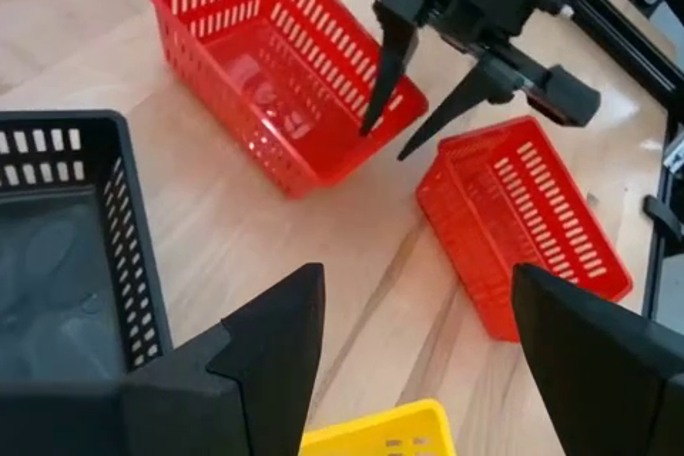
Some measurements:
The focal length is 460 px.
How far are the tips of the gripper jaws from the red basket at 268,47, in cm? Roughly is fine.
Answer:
I'd put it at 28cm.
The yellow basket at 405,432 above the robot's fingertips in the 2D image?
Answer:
No.
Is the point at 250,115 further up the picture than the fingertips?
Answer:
Yes.
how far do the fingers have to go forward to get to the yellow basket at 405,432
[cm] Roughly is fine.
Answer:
About 8cm along the axis.
